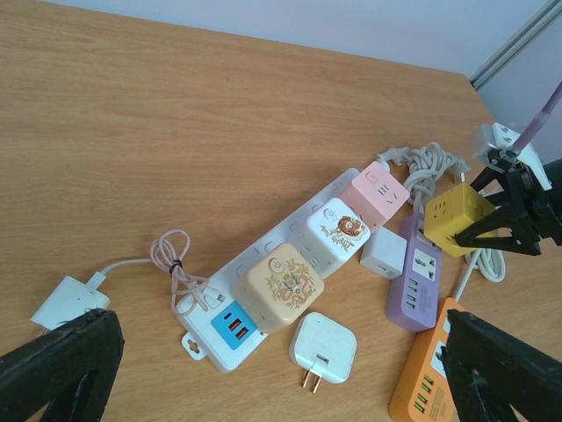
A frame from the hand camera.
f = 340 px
If the white plug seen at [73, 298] were picked up and set down at the beige cube seen at [282, 285], it would have traveled across the image to the right.
Compared with the yellow socket cube seen at [459, 207], the beige cube seen at [282, 285] sits to the left in the photo.
To reach the white plug, the purple power strip would have to move horizontally in the image, toward the left.
To place the white plug at the white adapter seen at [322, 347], the robot would have to move it horizontally to the right in the image.
Along the image's vertical axis, the yellow socket cube seen at [459, 207] is displaced from the beige cube seen at [282, 285] in this direction: up.
The vertical direction in the picture that takes the yellow socket cube seen at [459, 207] to the purple power strip is down.
